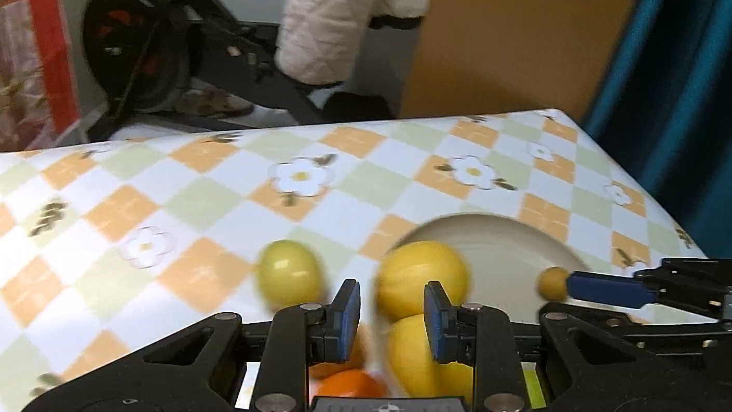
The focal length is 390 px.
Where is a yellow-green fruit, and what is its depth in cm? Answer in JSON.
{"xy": [403, 276], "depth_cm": 22.7}
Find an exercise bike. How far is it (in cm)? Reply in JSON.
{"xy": [154, 27], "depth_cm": 84.8}
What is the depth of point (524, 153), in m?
0.456
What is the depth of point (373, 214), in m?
0.334
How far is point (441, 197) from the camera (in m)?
0.367
